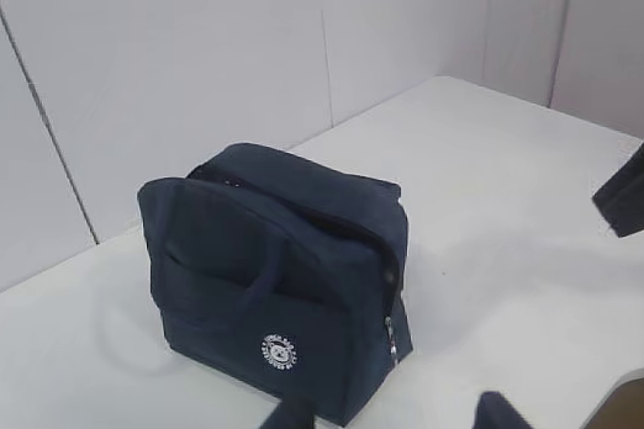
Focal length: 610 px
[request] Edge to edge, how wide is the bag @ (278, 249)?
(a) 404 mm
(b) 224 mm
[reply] b
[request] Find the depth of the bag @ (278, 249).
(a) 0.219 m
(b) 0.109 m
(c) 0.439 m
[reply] c
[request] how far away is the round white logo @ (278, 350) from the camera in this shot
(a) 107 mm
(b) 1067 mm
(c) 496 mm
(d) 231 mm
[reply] c
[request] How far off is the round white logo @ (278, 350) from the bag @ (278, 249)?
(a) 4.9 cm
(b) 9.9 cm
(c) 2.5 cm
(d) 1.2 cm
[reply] b
